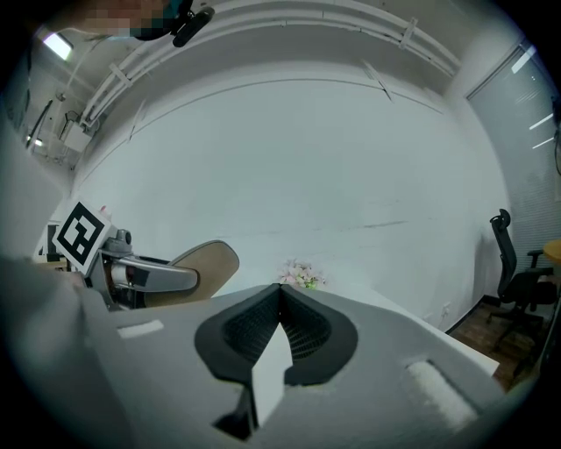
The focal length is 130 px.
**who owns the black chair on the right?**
Can't tell who owns the chair from a photo.

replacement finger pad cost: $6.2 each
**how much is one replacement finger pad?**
$6.2 each

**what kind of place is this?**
It looks like an indoor office or lab space with a big white wall.

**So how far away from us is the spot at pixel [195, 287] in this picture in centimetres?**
14.8 centimetres

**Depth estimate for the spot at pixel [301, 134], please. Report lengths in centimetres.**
62.3 centimetres

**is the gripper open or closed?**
It looks closed or nearly closed, with the black fingers coming together at the tips.

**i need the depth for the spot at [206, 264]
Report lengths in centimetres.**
17.7 centimetres

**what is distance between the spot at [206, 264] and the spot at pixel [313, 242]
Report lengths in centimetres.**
47.4 centimetres

